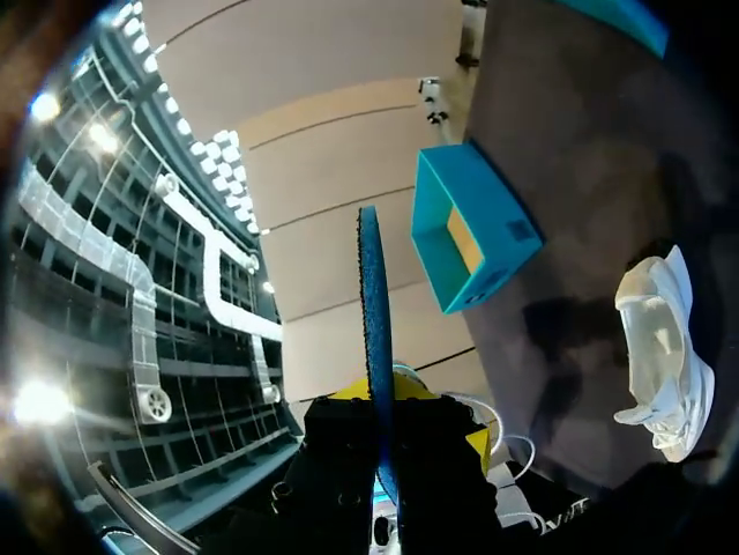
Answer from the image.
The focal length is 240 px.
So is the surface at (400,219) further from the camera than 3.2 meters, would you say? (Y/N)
N.
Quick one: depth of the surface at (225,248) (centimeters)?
517.1 centimeters.
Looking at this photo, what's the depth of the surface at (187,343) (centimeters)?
404.9 centimeters.
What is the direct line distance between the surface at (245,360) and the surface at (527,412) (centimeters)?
691.1 centimeters.
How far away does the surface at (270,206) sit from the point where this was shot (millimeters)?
1843 millimeters.
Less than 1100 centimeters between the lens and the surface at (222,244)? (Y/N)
Y.
